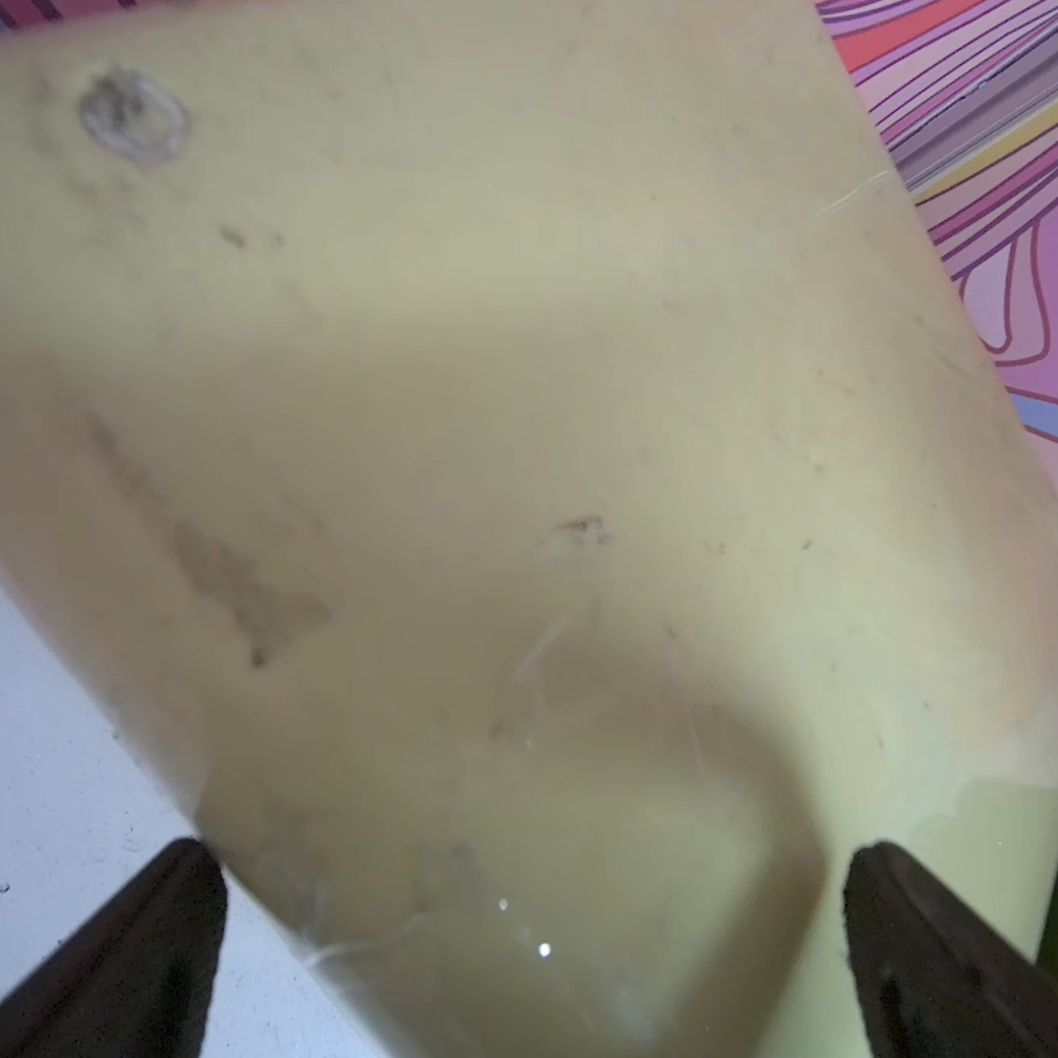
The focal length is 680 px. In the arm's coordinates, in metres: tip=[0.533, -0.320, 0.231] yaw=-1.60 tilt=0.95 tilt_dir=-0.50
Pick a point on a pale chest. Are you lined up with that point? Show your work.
Pale chest: at (416, 372)
Spot straight below the gripper: (548, 882)
Gap right in the image ≈ -0.032 m
Gap up in the image ≈ 0.056 m
Image right, in the arm's axes = (cos(yaw), sin(yaw)) = (cos(-1.60), sin(-1.60)) = (-0.029, -1.000)
Image up, in the arm's axes = (-sin(yaw), cos(yaw)) = (1.000, -0.029)
Move = gap right · image right + gap up · image up = -0.032 · (-0.029, -1.000) + 0.056 · (1.000, -0.029) = (0.057, 0.030) m
Target = tip + move = (0.533, -0.320) + (0.057, 0.030) = (0.590, -0.290) m
Distance to move = √(0.057² + 0.030²) = 0.064 m
Lined up (within 0.02 m)? 0.064 ≥ 0.02, so no
